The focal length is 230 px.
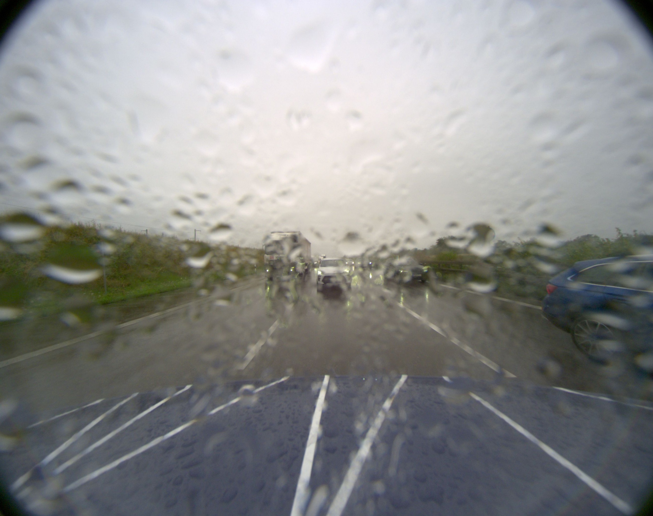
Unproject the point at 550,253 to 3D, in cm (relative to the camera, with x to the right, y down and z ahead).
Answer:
(728, -22, 751)

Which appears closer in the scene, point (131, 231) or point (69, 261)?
point (69, 261)

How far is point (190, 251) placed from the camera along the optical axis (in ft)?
84.3

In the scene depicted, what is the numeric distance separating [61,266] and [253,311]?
11684 millimetres

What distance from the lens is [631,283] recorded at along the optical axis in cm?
382

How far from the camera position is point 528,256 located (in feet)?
27.3

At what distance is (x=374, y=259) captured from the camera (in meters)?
41.0

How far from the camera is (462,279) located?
12039 millimetres

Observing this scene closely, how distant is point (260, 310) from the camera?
7.70 m

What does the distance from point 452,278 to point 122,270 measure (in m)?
20.3

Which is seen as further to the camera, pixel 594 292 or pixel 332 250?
pixel 332 250

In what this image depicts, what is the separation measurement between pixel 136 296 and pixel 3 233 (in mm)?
8027

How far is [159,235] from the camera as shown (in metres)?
23.4

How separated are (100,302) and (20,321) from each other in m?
2.57

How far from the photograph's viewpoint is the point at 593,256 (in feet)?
20.8

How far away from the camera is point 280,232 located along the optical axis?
2029 centimetres

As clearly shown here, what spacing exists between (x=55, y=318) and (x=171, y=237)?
2321cm

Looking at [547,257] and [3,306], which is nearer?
[547,257]

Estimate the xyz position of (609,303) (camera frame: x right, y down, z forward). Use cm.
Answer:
(368, 56, 300)

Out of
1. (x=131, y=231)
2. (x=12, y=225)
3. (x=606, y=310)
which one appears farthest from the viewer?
(x=131, y=231)

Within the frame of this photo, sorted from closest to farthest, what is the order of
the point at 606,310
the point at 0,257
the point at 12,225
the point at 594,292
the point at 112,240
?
the point at 606,310
the point at 594,292
the point at 0,257
the point at 12,225
the point at 112,240

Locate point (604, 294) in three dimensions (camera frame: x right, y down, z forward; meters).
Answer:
(4.02, 0.49, 3.33)

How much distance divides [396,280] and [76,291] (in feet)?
54.7
